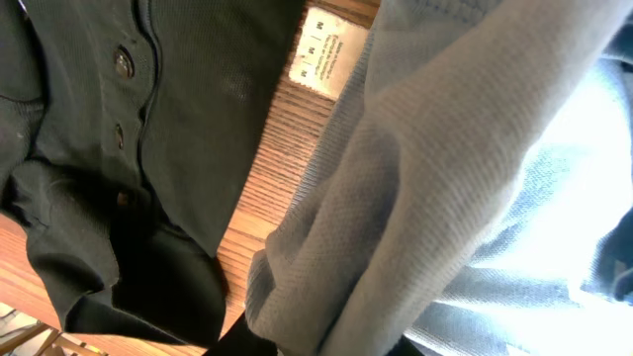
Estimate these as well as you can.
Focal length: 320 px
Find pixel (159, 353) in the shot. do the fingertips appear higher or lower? Higher
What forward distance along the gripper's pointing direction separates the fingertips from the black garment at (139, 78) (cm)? 5.6 centimetres
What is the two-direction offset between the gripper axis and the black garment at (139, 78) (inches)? Left: 2.7 inches, up: 2.1 inches
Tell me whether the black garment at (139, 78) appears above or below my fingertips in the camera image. Above
